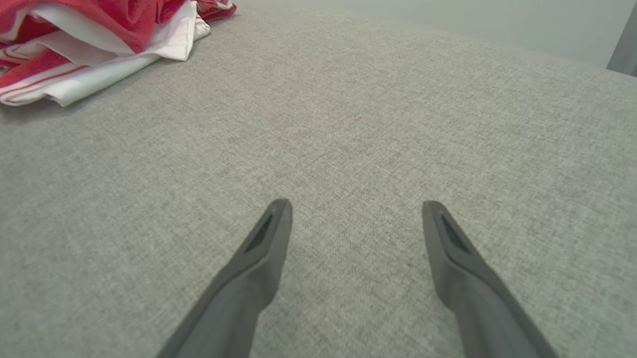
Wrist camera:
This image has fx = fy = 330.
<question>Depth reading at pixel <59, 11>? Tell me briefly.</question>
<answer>19.9 centimetres.</answer>
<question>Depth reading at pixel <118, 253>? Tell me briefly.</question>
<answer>12.7 centimetres.</answer>
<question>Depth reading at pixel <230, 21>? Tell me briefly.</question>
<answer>32.9 centimetres.</answer>
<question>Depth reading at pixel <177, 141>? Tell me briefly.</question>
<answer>17.5 centimetres.</answer>
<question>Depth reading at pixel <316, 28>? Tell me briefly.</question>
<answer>28.6 centimetres.</answer>
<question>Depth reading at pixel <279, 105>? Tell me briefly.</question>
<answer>18.9 centimetres.</answer>
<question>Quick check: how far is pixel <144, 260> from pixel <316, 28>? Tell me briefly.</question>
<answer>It comes to 23.6 centimetres.</answer>
